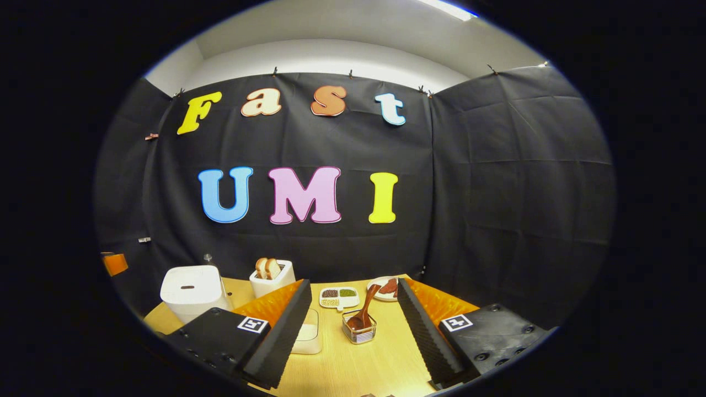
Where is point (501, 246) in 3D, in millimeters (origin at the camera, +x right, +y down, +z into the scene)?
(759, 257, 640)

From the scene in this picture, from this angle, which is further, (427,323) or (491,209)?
(491,209)

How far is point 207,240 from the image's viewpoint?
0.658 m

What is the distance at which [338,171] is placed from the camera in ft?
2.927

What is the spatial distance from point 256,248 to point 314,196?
43.9 centimetres

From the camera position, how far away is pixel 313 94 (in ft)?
2.761

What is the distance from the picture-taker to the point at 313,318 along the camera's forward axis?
47.9 centimetres

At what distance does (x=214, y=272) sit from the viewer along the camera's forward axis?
0.415 meters

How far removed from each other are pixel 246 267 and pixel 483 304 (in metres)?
1.352

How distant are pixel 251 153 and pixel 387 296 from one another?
0.983 m

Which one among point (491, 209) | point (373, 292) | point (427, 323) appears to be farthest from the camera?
point (491, 209)

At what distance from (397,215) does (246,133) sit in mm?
991

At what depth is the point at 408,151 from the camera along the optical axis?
3.372 ft

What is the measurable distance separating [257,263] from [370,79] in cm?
144.5

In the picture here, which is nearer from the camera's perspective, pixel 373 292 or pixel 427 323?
pixel 427 323

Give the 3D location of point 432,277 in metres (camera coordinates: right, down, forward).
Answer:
(0.519, 0.568, 0.998)

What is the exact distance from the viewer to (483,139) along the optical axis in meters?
0.748

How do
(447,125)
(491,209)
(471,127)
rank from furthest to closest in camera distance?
(447,125)
(471,127)
(491,209)

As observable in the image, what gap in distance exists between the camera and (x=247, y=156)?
2.415 feet

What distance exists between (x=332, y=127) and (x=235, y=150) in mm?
546

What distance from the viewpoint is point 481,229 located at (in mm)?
764

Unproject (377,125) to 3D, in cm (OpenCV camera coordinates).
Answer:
(13.9, -53.2, 97.2)
